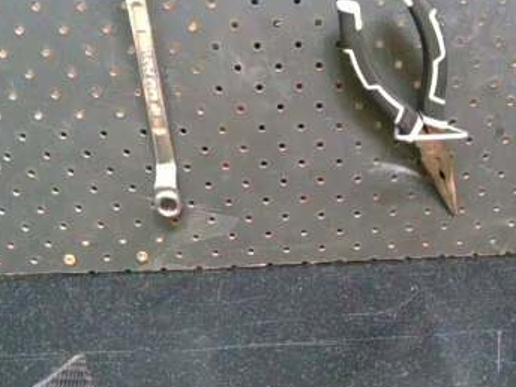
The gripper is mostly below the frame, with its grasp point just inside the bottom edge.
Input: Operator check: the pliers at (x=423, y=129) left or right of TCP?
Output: right
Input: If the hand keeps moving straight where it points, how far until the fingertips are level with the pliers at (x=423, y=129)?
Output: about 23 cm
